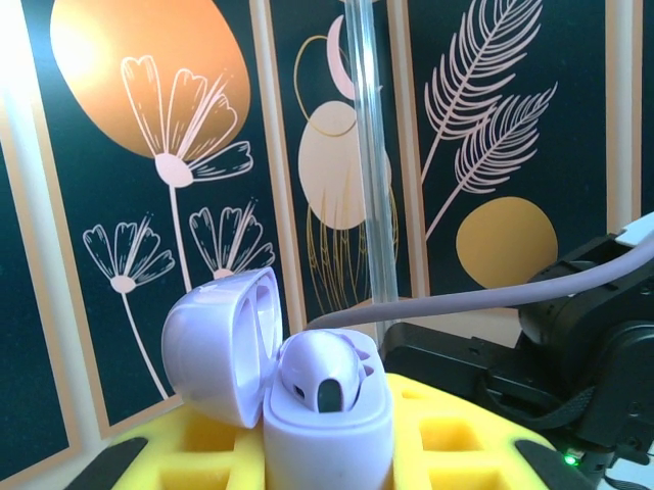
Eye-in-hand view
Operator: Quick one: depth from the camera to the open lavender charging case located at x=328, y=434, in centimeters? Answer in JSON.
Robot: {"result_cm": 5.5}
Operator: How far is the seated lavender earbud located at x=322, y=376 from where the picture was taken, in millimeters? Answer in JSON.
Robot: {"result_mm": 61}
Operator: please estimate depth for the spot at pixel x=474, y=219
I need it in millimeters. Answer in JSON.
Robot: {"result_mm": 754}
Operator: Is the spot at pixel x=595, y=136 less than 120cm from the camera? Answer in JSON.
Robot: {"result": true}
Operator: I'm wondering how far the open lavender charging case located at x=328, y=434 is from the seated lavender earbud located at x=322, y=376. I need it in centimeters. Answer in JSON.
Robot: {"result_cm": 0.9}
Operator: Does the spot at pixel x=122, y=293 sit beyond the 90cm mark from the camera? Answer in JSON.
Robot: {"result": false}
